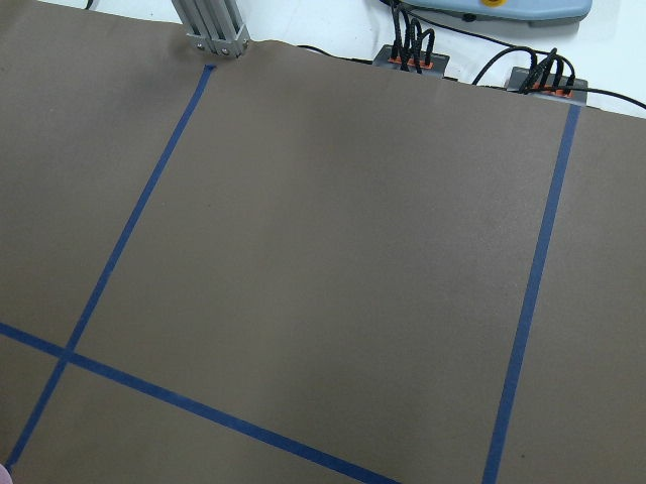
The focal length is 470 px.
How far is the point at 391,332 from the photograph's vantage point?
1.377ft

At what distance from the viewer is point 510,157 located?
46.6cm

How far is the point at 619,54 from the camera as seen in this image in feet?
1.999

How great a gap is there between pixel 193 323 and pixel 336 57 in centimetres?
33.4

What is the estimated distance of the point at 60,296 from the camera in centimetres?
47.2

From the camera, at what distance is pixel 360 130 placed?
1.634ft

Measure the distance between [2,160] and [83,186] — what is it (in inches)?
4.64

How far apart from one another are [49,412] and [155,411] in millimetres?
104

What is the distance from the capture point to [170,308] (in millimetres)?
454

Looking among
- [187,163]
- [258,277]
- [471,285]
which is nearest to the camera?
[471,285]

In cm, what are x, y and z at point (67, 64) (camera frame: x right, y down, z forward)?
(-32.3, -22.3, 58.6)

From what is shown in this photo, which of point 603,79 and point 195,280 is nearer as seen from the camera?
point 195,280

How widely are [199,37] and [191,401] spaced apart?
1.310 ft

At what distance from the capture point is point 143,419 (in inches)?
16.48

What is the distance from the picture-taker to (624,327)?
0.397 metres

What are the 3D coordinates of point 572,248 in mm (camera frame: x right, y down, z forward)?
(229, 8, 426)

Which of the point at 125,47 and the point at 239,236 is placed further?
the point at 125,47

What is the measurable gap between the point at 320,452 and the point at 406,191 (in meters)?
0.255

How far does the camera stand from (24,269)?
48.8 cm

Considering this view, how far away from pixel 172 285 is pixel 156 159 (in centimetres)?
15.0

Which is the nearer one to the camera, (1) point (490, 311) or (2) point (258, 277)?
(1) point (490, 311)

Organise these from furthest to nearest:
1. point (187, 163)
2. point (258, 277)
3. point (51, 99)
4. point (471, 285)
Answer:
1. point (51, 99)
2. point (187, 163)
3. point (258, 277)
4. point (471, 285)

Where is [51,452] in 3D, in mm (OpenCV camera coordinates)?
(-245, 192, 418)
